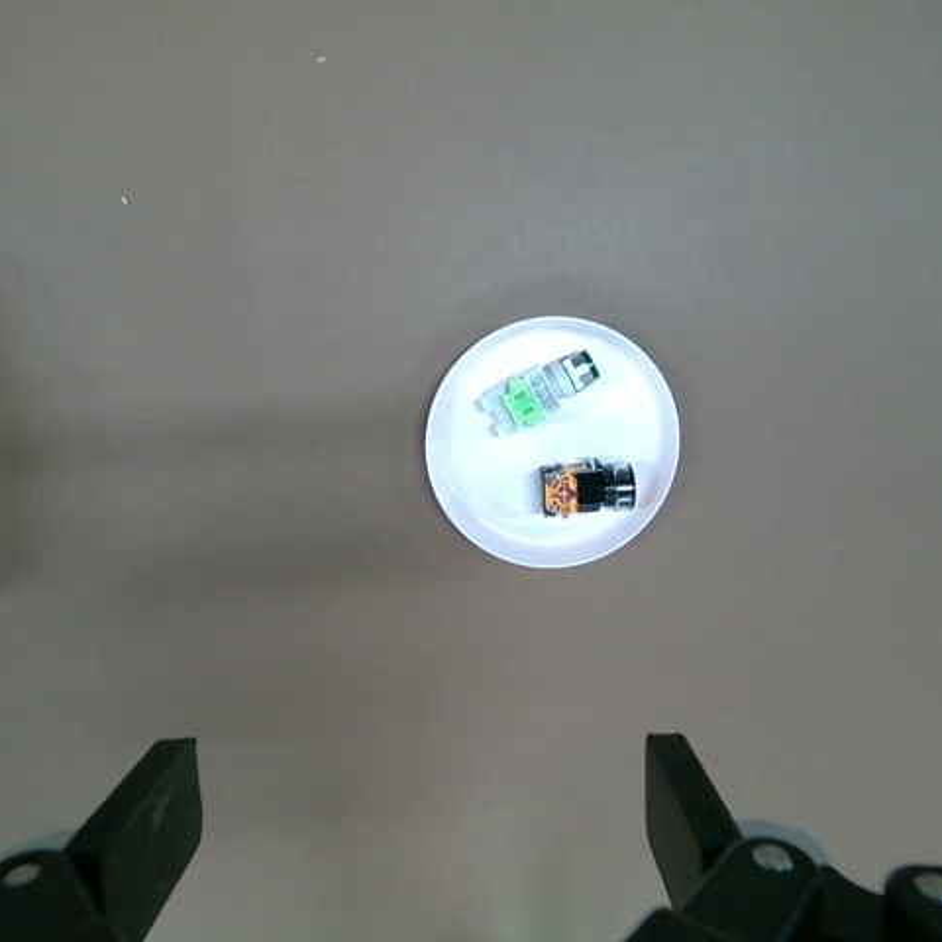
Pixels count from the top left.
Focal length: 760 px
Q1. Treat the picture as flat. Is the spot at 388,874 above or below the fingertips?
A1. below

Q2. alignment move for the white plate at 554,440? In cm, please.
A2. 7.6 cm to the right and 3.8 cm up

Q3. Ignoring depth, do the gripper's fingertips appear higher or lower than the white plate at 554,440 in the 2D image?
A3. lower

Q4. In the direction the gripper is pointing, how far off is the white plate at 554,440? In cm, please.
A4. around 40.6 cm

